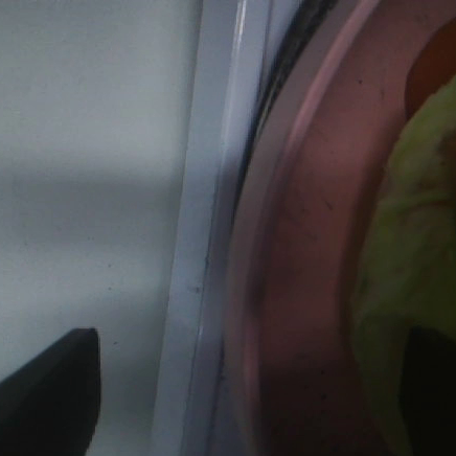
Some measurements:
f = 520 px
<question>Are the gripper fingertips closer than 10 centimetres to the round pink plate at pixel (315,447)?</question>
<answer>yes</answer>
